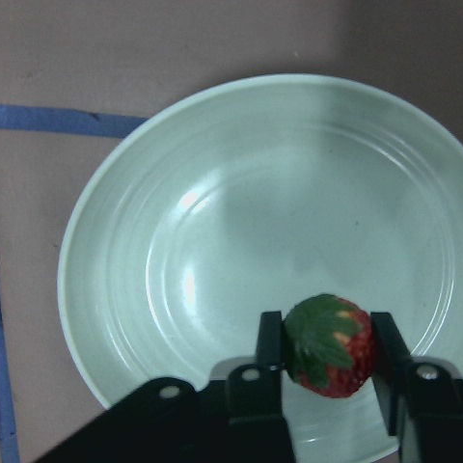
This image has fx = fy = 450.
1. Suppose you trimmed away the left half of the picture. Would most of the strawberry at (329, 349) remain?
yes
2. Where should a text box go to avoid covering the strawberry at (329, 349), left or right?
left
